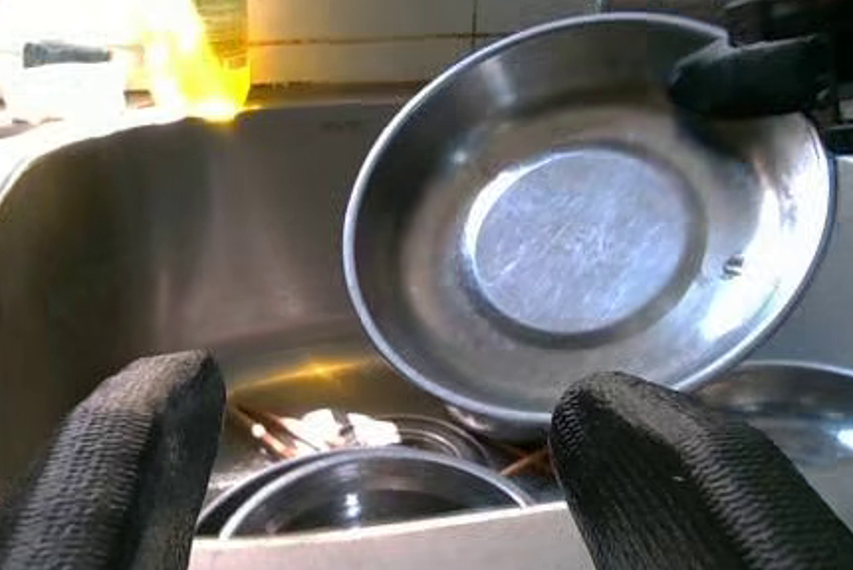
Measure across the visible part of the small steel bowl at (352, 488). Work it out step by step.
Physical span ≈ 13.0 cm
Edge pixels: (251, 497), (498, 477)
Span in the image = √((498 − 251)² + (497 − 477)²) = 248 px
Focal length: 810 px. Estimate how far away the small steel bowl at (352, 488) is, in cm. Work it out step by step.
Depth = focal length × physical span / span in the image = 810 × 13.0 / 248 = 42.5 cm
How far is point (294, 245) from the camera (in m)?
0.608
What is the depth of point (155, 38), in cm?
55.5
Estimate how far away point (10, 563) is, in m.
0.061
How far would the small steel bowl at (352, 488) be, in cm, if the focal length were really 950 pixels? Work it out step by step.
Depth = focal length × physical span / span in the image = 950 × 13.0 / 248 = 49.8 cm
